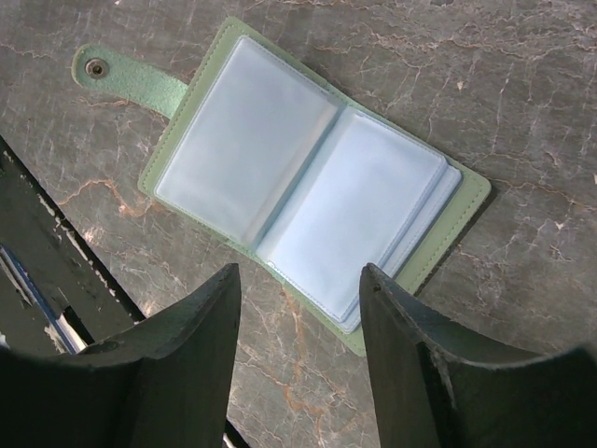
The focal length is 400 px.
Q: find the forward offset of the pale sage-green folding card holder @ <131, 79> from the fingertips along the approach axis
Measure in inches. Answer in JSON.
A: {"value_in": 4.1}
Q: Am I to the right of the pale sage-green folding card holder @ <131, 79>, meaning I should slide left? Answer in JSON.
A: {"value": true}
